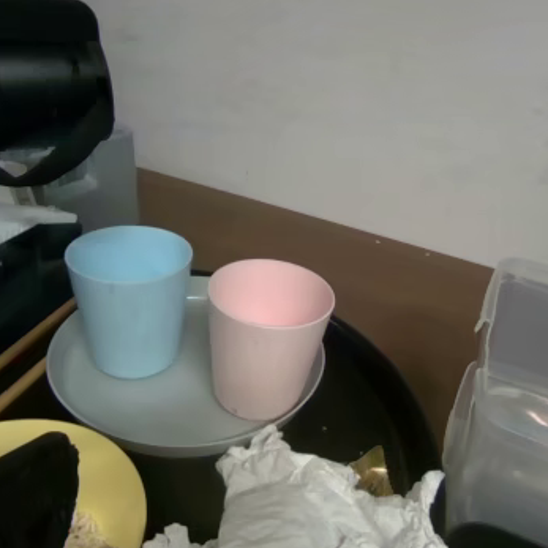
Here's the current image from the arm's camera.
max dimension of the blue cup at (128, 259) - 10.3 cm
